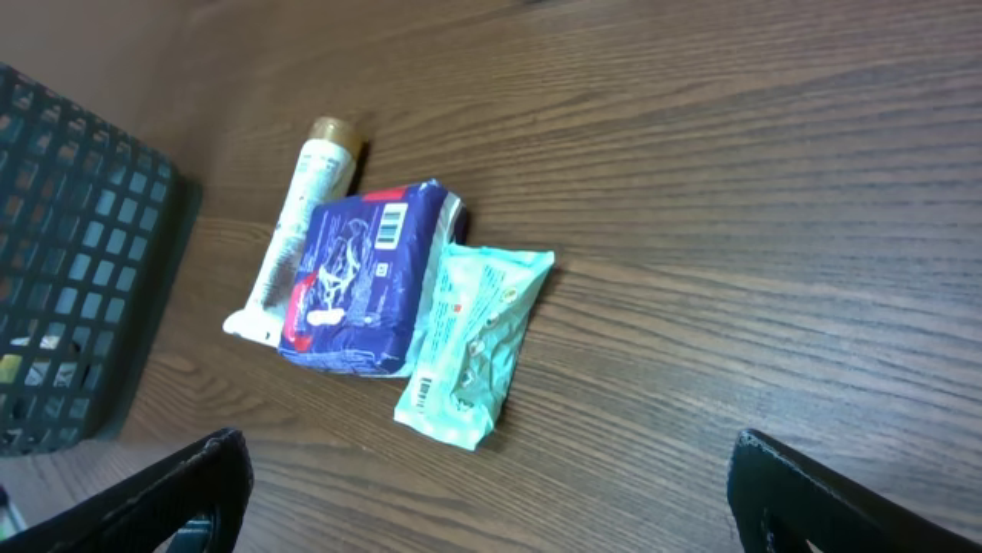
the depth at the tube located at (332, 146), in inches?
16.6 inches
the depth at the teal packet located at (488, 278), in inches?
12.2 inches
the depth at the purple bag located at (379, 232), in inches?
13.2 inches
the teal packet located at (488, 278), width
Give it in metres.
0.057 metres
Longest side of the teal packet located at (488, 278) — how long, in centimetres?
12.1 centimetres
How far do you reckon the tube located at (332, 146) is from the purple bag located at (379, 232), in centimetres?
13.2 centimetres
